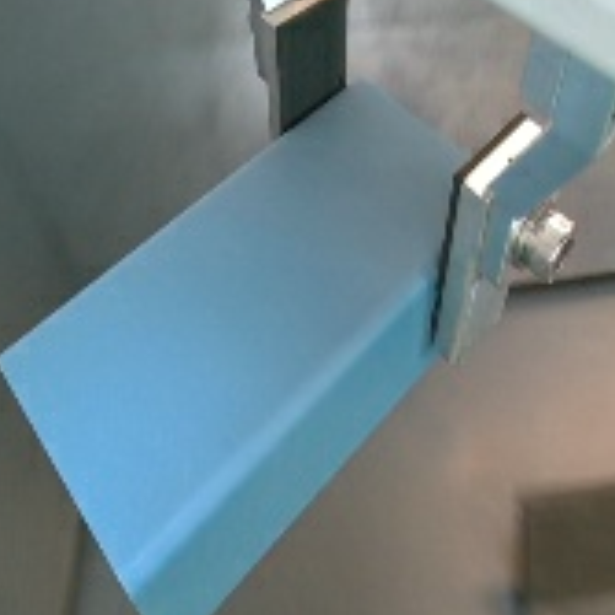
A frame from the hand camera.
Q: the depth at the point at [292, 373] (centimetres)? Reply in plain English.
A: The camera sees the point at [292, 373] at a depth of 11.8 centimetres.
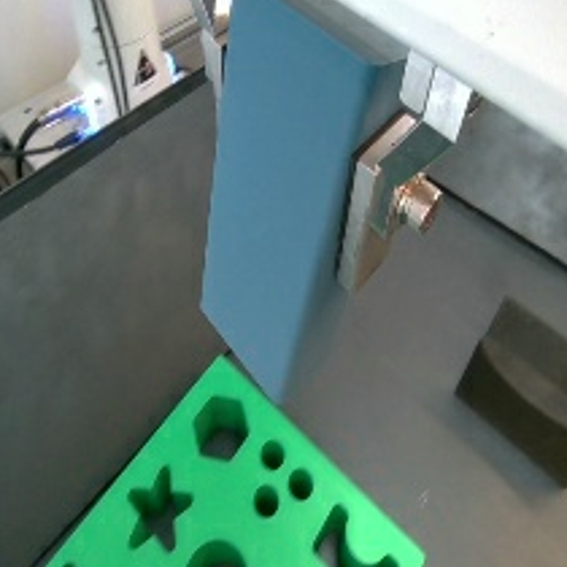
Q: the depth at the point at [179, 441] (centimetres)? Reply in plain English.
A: The camera sees the point at [179, 441] at a depth of 38.1 centimetres.
